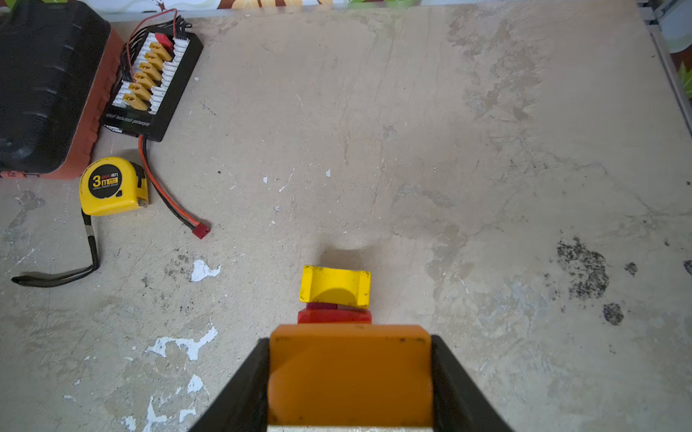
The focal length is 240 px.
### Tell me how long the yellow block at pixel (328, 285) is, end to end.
Around 2 inches long.

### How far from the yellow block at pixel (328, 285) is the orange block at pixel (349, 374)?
Roughly 5 inches in a straight line.

